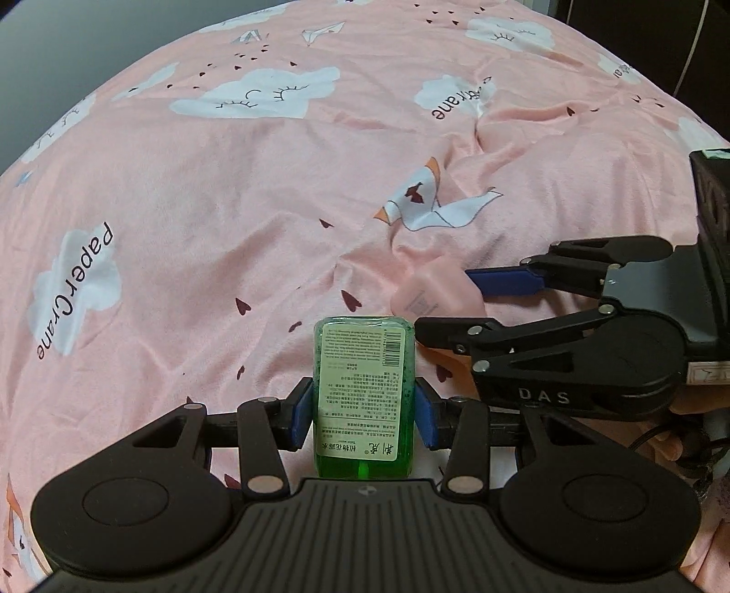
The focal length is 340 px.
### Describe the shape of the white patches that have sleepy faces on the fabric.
Puffy cloud shapes.

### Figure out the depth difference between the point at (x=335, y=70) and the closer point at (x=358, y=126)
8 centimetres

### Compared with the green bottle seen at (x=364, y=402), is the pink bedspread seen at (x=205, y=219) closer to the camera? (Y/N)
N

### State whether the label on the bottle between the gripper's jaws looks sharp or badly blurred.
Fairly sharp, though the print is tiny.

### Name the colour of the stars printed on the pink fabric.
No stars; the small shapes are dark hearts.

